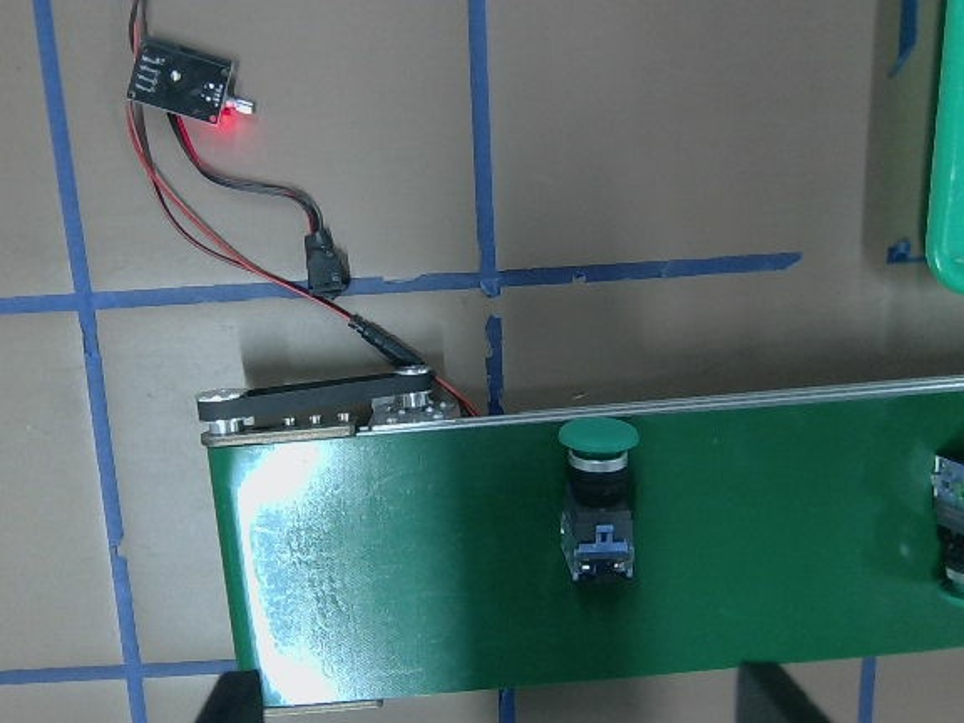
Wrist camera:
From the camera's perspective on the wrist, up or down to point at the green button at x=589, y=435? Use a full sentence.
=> As shown by the wrist cam, the gripper reaches the green button at x=589, y=435 in aim by moving up.
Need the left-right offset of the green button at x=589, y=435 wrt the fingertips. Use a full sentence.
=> The lateral move that lines the hand up with the green button at x=589, y=435 is 6.5 centimeters to the right.
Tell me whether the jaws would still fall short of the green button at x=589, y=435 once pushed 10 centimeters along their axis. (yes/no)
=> yes
